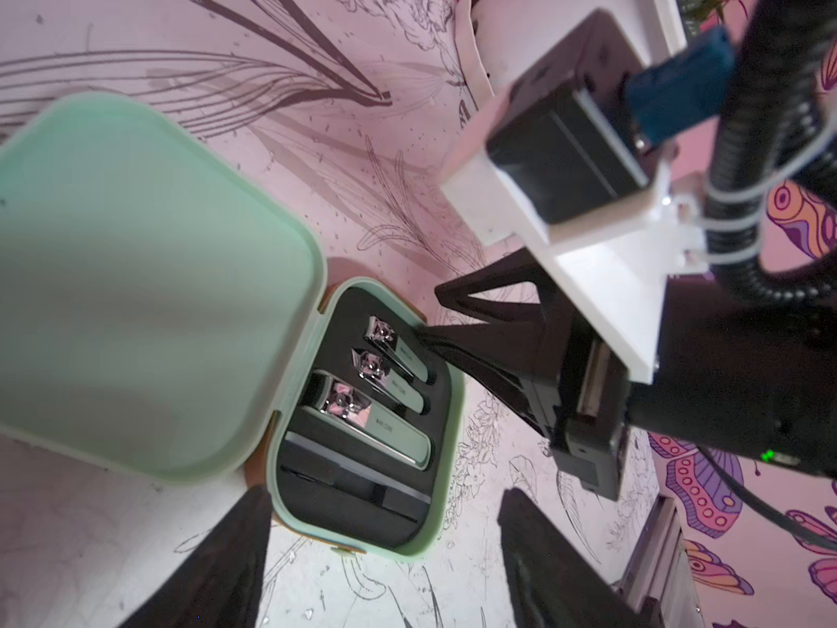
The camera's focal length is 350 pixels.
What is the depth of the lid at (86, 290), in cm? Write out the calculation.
Actual size: about 11.4 cm
Opposite edges: (38, 444), (145, 106)
Size in the image = sqrt((145 - 38)^2 + (444 - 106)^2) = 355 px
Depth = focal length * actual size / size in the image = 350 * 11.4 / 355 = 11.2 cm
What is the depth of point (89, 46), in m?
0.125
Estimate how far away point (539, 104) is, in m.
0.072
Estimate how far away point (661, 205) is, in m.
0.074
